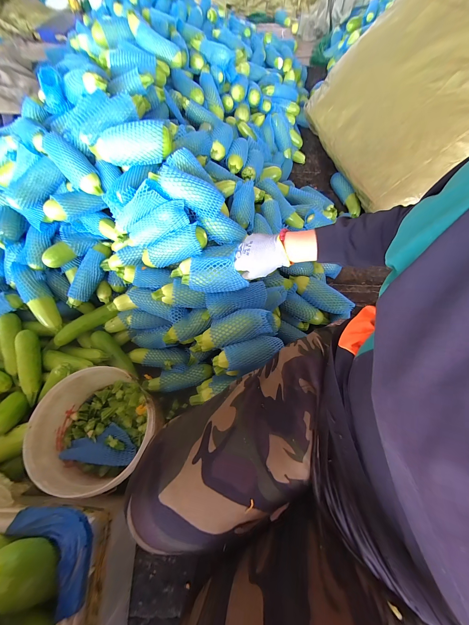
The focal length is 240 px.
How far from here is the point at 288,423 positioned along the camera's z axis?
13.50 inches

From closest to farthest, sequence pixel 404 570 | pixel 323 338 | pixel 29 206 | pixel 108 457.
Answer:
pixel 404 570 → pixel 323 338 → pixel 108 457 → pixel 29 206

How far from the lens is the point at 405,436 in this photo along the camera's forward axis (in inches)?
6.77

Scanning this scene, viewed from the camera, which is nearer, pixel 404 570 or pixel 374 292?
pixel 404 570

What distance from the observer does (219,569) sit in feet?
1.03

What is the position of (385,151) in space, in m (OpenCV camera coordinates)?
(0.595, -0.637, 0.939)

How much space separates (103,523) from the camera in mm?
449

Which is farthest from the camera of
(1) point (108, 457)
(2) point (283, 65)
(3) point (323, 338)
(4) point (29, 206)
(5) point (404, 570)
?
(2) point (283, 65)

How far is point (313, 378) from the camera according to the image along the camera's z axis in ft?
1.26

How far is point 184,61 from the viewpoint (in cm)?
105.2

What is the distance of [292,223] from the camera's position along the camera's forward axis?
86.6cm

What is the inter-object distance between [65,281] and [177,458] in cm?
74.8

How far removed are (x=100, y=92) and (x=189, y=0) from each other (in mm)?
1409

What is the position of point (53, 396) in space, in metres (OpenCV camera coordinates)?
(-0.424, 0.196, 0.558)

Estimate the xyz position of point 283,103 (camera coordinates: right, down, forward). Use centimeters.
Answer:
(26.2, -111.0, 126.6)

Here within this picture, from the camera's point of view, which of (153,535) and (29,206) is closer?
(153,535)

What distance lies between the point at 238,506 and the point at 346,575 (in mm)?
149

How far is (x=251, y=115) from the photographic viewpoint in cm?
123.9

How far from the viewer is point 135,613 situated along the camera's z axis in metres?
0.55

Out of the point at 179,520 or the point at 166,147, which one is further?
the point at 166,147

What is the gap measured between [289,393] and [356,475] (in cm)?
12.5

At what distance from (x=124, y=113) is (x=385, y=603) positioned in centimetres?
106.2

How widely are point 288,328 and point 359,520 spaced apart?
57.4 cm
